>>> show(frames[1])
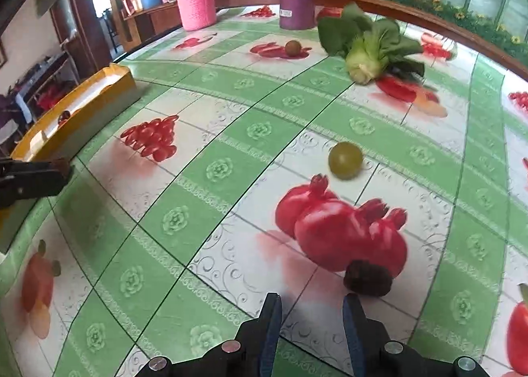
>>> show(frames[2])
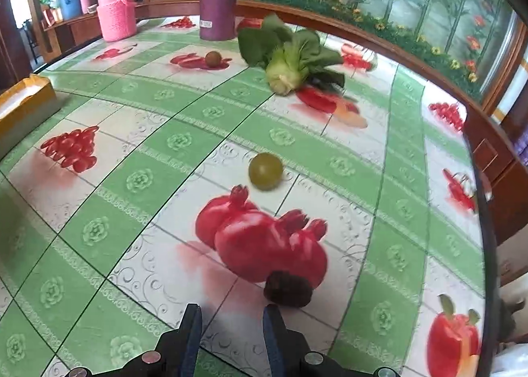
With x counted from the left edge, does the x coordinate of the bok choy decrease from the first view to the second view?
yes
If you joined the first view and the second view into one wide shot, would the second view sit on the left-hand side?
no
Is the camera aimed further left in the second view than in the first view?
no
